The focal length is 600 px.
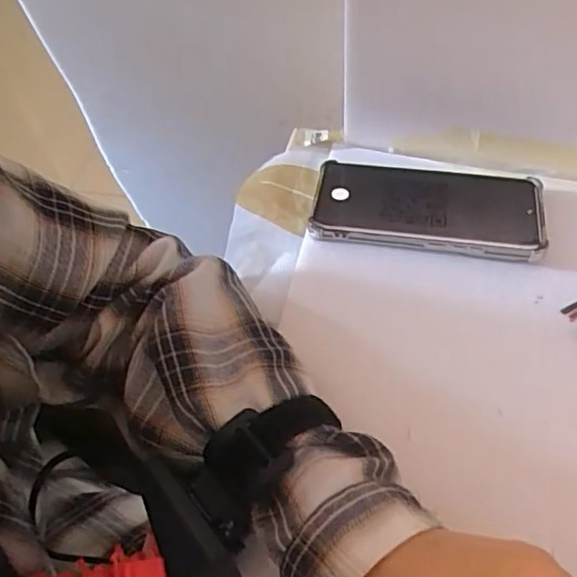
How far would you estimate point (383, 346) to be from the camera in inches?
14.71

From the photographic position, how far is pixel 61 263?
315 mm

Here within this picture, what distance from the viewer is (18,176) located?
32.1cm

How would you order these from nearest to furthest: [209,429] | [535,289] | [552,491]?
[209,429], [552,491], [535,289]

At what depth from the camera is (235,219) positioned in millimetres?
455

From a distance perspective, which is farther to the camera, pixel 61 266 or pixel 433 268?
pixel 433 268

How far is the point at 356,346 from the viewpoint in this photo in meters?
0.374

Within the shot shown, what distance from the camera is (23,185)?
319mm

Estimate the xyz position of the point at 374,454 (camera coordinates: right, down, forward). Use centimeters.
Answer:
(4.0, 7.7, 27.2)

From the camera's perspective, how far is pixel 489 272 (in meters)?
0.401

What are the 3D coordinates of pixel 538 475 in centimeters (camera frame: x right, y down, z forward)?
(13.9, 10.4, 32.5)

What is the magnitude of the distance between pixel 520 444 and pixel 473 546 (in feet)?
0.423

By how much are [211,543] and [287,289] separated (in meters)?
0.178

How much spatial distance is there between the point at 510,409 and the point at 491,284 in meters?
0.088

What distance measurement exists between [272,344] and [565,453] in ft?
0.581

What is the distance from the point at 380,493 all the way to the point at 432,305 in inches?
6.68

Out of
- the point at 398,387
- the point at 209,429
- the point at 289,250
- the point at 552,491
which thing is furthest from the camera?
the point at 289,250

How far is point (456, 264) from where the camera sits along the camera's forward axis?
406mm

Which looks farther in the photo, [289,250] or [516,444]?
[289,250]

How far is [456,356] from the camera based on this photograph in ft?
1.211

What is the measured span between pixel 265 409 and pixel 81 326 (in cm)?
12.3

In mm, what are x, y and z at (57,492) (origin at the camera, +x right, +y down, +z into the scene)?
(-213, 189, 549)

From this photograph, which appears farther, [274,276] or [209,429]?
[274,276]
